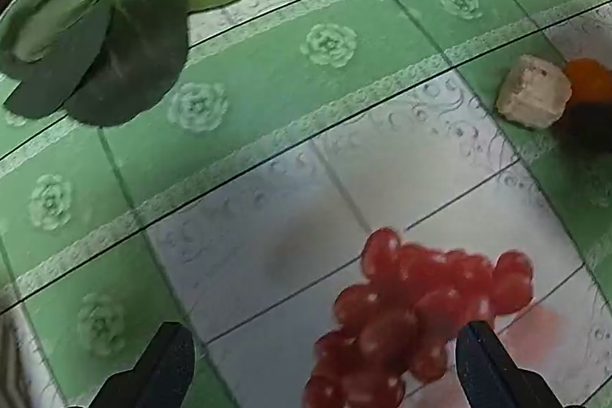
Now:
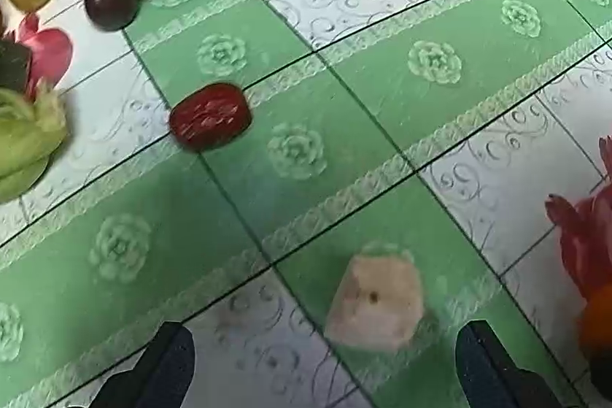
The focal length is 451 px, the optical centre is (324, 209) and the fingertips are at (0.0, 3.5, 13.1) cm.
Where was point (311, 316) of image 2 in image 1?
[484, 104]
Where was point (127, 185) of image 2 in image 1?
[331, 5]
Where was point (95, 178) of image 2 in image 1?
out of view
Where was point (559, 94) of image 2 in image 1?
out of view
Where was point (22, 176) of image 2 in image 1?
out of view
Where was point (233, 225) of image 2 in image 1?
[422, 39]
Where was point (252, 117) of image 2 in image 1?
out of view
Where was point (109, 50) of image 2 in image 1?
out of view
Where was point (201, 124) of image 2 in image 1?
out of view
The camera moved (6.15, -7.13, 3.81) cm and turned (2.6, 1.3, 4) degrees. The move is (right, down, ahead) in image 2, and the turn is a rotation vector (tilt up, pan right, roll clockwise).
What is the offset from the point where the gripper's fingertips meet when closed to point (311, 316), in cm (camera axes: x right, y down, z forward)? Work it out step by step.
In image 1: (484, 104)
Lens distortion: noticeable, but triangulation still works here
With the camera's turn undone = (484, 104) rotated by (-2.6, -1.3, -4) degrees = (464, 116)
Parallax in y = 116 − 316 = -200 px
Pixels from centre = 116 − 209 = -93 px
Depth = (focal length × move down − pixels from centre × move ahead) ÷ parallax = (451 × (-7.13) − (-93) × 3.81) ÷ (-200) = (-3215.63 − (-354.33)) ÷ (-200) = -2861.3 ÷ (-200) = 14.3 cm
Right of the camera = (x − centre x) × depth ÷ focal length = (311 − 324) × 14.3 ÷ 451 = -0.4 cm
Down from the camera = (y − centre y) × depth ÷ focal length = (316 − 209) × 14.3 ÷ 451 = 3.4 cm
From the fingertips = (right, down, depth) − fingertips = (-0.4, 3.4, 14.3) − (0.0, 3.5, 13.1) = (-0.4, -0.1, 1.2) cm
Would the fingertips close on that exact spot? maybe
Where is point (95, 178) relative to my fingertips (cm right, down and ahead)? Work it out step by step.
In image 1: out of view, so can't triangulate
Depth ≈ 14.6 cm
Right of the camera ≈ -8.1 cm
Down from the camera ≈ -1.1 cm
From the fingertips = (right, down, depth) − fingertips = (-8.1, -1.1, 14.6) − (0.0, 3.5, 13.1) = (-8.1, -4.6, 1.5) cm
Would the fingertips close on that exact spot? no
